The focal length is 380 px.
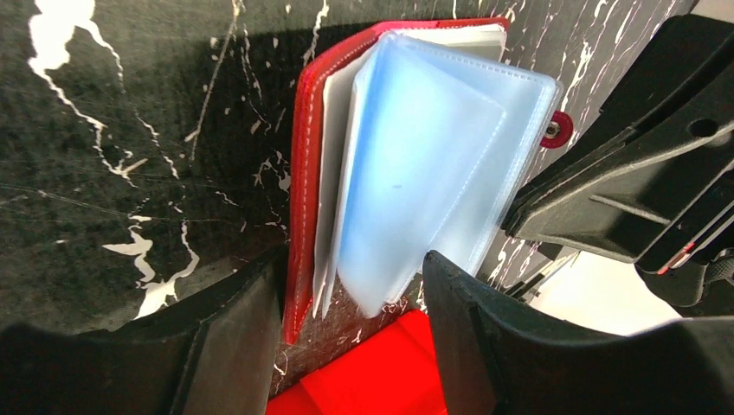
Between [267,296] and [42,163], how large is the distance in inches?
2.66

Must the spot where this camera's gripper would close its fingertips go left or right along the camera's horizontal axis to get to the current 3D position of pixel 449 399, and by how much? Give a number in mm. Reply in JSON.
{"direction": "right", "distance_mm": 28}

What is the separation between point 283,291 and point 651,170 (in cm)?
16.2

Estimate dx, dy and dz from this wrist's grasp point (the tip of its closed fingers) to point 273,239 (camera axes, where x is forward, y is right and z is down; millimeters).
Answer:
(12, -35, -5)

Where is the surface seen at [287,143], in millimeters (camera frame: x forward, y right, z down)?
(140, -27, -25)

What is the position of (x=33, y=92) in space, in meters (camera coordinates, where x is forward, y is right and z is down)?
(0.084, -0.074, -0.027)

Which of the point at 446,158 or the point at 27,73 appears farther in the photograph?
the point at 446,158

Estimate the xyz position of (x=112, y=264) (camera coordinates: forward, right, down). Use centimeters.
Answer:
(11.8, -7.9, 1.7)

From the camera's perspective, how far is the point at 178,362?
0.202 feet

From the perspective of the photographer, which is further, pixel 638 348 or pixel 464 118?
pixel 464 118

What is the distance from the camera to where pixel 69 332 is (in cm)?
12.0

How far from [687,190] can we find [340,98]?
15.4 cm

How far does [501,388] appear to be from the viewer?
0.223 ft

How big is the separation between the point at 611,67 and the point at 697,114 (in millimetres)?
233

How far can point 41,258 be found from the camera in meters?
0.104

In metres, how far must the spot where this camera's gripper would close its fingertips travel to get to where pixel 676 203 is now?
0.140

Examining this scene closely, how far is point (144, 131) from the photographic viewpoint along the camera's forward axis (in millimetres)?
104

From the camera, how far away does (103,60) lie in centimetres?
8.9

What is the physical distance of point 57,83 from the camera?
8.6 centimetres

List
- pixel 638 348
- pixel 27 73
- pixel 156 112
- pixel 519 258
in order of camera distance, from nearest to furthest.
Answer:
pixel 638 348, pixel 27 73, pixel 156 112, pixel 519 258

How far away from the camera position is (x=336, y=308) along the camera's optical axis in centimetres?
22.9

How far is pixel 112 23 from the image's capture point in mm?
87

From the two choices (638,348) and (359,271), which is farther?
(359,271)

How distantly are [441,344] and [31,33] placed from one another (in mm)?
131

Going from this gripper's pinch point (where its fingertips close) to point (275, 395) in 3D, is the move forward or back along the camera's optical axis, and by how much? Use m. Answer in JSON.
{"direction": "forward", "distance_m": 0.086}

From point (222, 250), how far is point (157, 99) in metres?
0.064

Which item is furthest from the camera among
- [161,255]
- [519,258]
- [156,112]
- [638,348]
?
[519,258]
